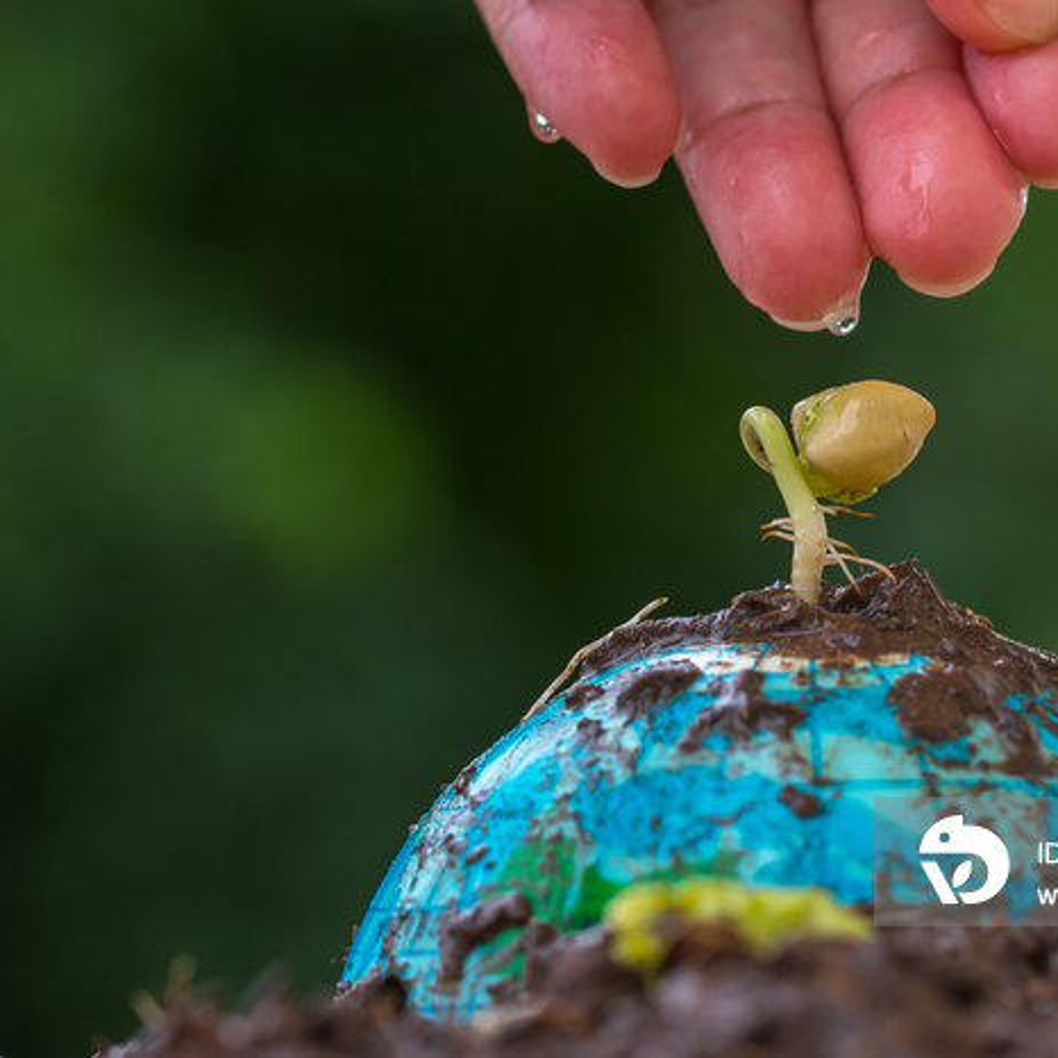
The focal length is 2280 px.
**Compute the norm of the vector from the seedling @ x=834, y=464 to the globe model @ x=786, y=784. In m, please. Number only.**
0.036

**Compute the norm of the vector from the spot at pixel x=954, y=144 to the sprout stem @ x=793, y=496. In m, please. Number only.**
0.039

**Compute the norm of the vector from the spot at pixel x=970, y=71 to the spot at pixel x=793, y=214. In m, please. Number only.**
0.022

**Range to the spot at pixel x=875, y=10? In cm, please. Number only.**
23.6

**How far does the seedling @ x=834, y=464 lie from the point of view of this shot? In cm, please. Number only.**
20.8

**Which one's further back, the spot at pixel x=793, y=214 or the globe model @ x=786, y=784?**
spot at pixel x=793, y=214

